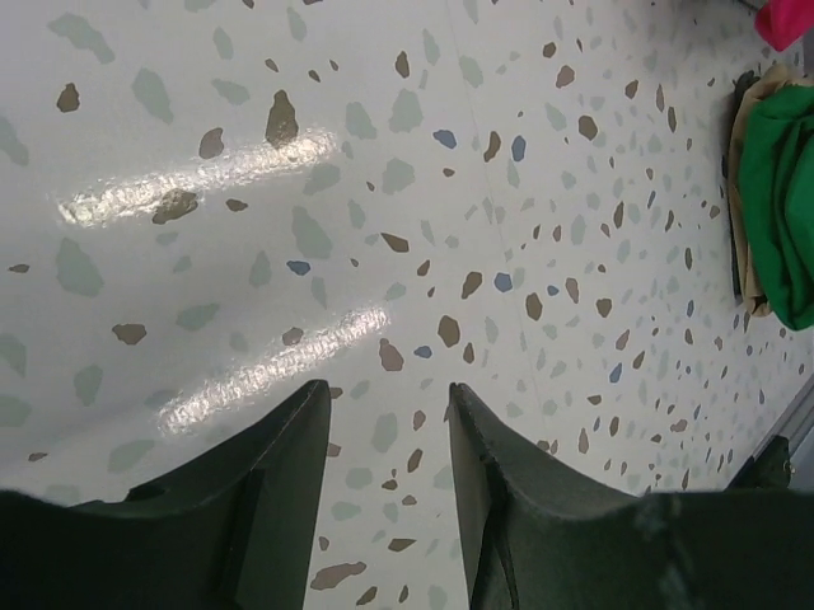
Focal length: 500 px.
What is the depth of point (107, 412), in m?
0.186
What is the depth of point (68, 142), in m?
0.172
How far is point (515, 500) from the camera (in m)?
0.067
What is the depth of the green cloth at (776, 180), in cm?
44.3
